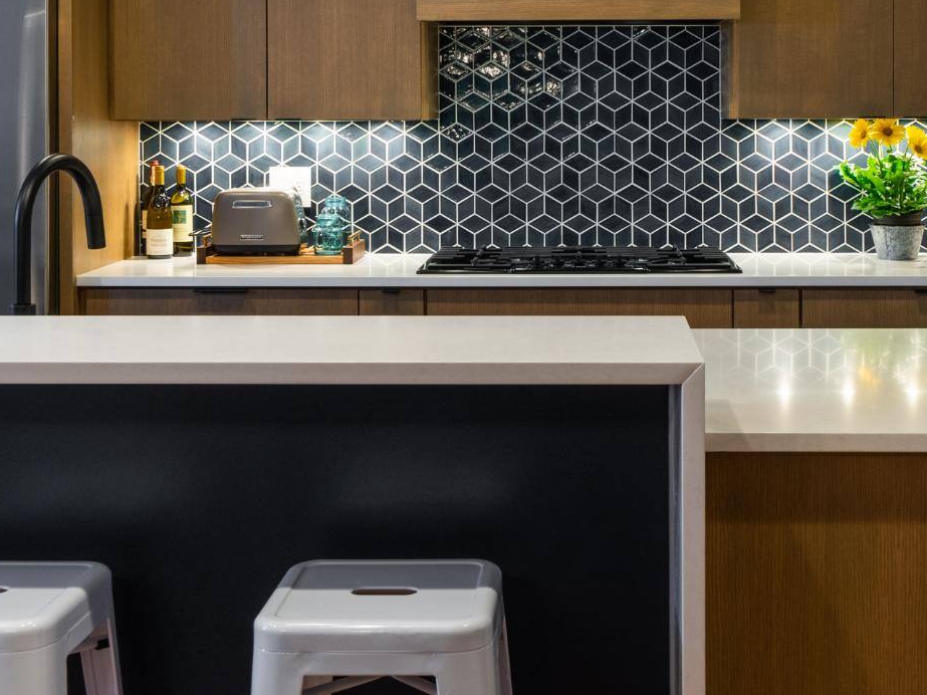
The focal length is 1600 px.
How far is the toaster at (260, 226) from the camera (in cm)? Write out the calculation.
Endpoints: (210, 223), (299, 223)
Physical size ~ 25.7 cm
Size in the image = 299 - 210 = 89 px
Distance from the camera = focal length * physical size / size in the image = 1600 * 25.7 / 89 = 462.0 cm
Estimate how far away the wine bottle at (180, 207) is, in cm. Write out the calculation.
Endpoints: (179, 163), (188, 251)
Physical size ~ 27.2 cm
Size in the image = sqrt((188 - 179)**2 + (251 - 163)**2) = 88 px
Distance from the camera = focal length * physical size / size in the image = 1600 * 27.2 / 88 = 494.5 cm
